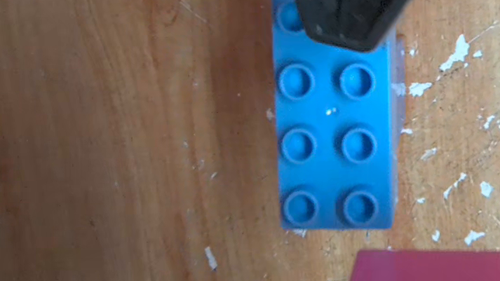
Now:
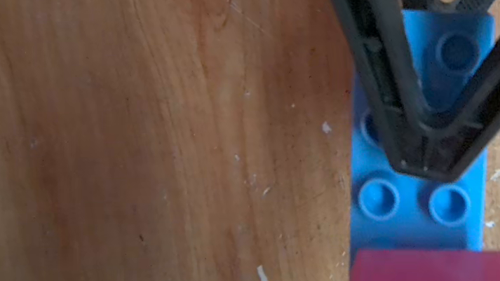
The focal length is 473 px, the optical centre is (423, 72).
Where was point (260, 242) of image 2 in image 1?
[208, 224]
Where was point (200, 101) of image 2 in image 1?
[150, 92]
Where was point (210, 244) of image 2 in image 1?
[160, 228]
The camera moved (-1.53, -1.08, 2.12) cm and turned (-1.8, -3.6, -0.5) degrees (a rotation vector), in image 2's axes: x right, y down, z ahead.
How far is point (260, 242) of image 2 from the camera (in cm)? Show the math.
In image 1: (208, 224)
Lens distortion: small, but non-square pixels can throw off triangulation
Estimated depth: about 19.9 cm
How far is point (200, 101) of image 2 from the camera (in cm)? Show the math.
In image 1: (150, 92)
Lens distortion: small
Without the rotation = (150, 92) rotated by (1.8, 3.6, 0.5) degrees = (188, 75)
Parallax in y = 75 - 101 = -26 px
Pixels from centre = 75 - 72 = 3 px
Depth = (focal length * move down - pixels from centre * move ahead) / parallax = (473 * (-1.08) - 3 * 2.12) / (-26) = (-510.84 - 6.36) / (-26) = -517.2 / (-26) = 19.9 cm
